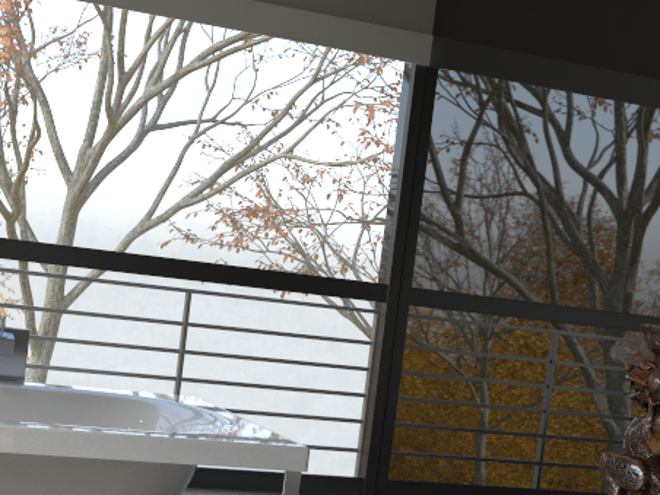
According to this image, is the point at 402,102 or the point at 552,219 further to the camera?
the point at 402,102

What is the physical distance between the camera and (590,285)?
498 centimetres

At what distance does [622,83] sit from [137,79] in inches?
555

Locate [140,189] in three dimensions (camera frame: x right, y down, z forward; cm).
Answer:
(-114, -35, 775)

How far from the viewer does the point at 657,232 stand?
4.65 metres

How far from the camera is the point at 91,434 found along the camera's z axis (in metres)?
4.00

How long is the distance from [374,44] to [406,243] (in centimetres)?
99

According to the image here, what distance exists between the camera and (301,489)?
20.8ft

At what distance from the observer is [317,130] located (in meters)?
8.47

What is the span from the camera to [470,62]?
20.0 ft

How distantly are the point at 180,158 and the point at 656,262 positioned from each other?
1522cm

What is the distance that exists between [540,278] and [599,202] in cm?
46

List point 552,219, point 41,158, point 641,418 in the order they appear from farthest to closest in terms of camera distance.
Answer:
point 41,158 → point 552,219 → point 641,418

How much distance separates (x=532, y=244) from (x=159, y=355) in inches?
119

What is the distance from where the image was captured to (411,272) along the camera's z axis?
641 centimetres

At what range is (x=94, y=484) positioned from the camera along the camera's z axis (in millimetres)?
4254

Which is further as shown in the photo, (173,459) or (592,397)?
(592,397)

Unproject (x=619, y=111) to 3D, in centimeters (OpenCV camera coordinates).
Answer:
(108, -51, 496)

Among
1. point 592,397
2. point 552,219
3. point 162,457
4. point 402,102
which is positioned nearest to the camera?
point 162,457

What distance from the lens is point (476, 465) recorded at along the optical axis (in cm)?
559

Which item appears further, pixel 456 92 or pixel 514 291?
pixel 456 92

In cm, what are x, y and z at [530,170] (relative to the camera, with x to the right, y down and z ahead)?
(84, -32, 549)

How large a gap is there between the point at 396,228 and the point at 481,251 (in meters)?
0.78
